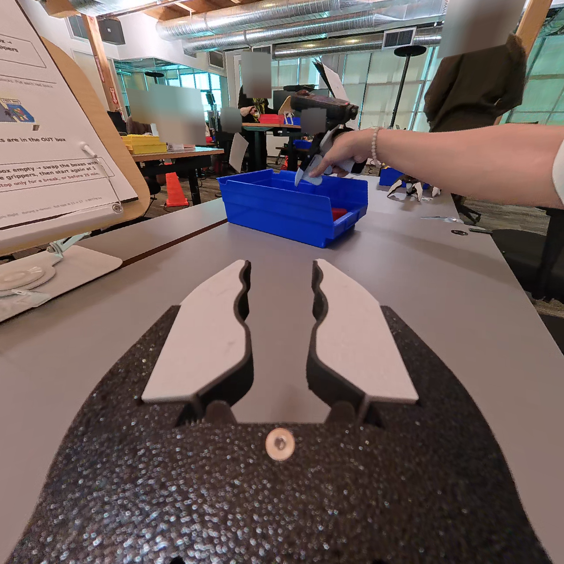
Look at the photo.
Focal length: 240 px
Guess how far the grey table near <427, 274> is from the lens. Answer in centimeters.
40
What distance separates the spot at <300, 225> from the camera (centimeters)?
47
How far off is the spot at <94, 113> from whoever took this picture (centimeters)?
33
